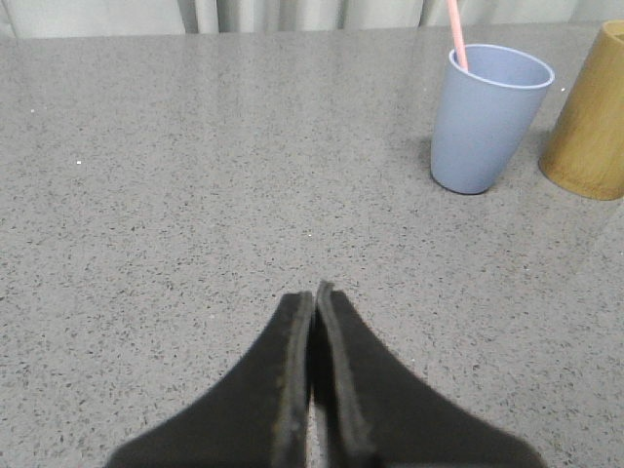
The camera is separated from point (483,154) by 14.7 inches.
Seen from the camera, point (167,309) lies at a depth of 11.5 inches.
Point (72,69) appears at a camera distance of 20.5 inches.
